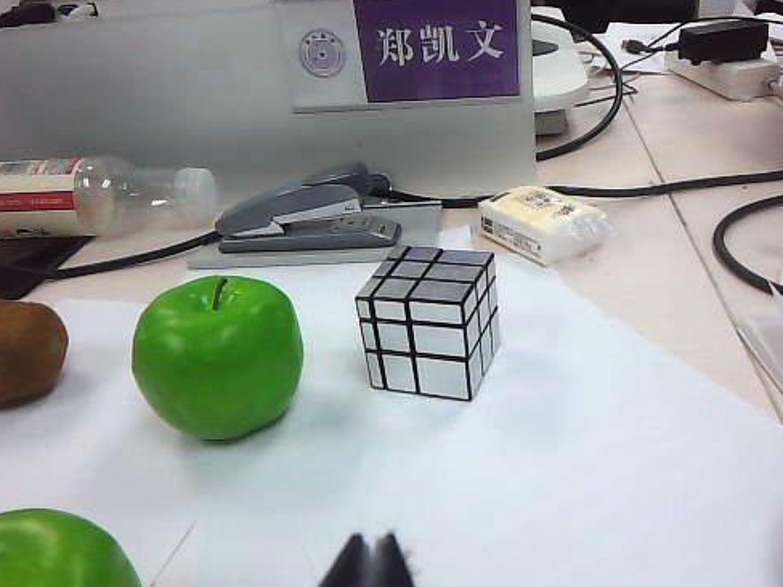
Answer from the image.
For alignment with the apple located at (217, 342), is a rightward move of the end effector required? No.
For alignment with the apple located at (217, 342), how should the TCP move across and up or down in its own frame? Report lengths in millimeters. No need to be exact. 98 left, 127 down
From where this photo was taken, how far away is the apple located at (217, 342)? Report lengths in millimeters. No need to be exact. 338
